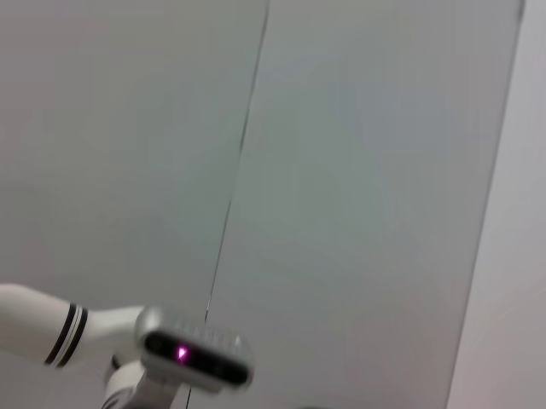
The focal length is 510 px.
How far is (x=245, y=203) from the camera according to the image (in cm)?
70.1

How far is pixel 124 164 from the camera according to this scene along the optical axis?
66.9 centimetres

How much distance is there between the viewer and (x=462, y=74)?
0.76 m

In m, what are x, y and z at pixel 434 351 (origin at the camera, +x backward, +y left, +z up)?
(-0.771, -0.231, -0.216)

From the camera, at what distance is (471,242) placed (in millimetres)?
773

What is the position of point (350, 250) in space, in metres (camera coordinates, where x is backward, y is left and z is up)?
(-0.735, -0.102, -0.064)

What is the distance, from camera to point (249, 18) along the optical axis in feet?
2.28

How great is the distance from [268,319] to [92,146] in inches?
12.83

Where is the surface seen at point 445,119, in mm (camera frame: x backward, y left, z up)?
(-756, -243, 126)

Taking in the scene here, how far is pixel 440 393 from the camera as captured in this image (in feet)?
2.55

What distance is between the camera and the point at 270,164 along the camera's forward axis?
2.316 ft

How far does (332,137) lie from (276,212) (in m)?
0.13

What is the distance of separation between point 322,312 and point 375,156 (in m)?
0.23

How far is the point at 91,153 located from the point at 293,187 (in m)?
0.27

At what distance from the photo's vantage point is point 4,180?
25.34 inches

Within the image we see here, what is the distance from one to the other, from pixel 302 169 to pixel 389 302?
232mm

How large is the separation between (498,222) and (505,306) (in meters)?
0.12

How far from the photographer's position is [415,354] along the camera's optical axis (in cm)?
76.5
